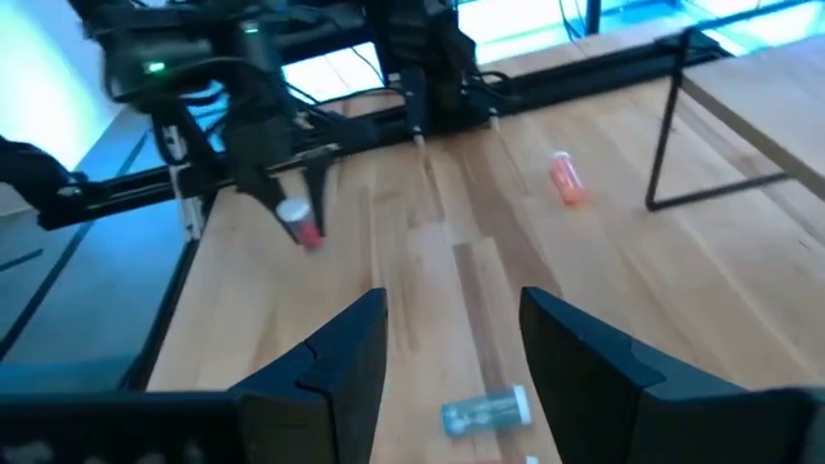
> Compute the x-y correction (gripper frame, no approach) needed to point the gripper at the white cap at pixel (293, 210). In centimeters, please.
13.0 cm left / 6.2 cm down.
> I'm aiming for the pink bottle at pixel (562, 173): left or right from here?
Right.
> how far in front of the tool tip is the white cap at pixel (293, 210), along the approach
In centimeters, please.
27.3 cm.
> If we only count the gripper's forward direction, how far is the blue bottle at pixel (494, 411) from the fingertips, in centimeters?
14.1 cm.
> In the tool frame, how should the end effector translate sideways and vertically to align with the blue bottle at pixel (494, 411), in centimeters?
4.2 cm right / 17.2 cm down.
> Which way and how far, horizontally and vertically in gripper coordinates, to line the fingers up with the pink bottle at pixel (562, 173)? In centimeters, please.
14.6 cm right / 4.6 cm down.
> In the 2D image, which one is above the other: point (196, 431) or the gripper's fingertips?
The gripper's fingertips.
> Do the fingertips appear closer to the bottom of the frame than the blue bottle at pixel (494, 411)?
No.
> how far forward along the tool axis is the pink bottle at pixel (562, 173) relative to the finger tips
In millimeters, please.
361 mm.
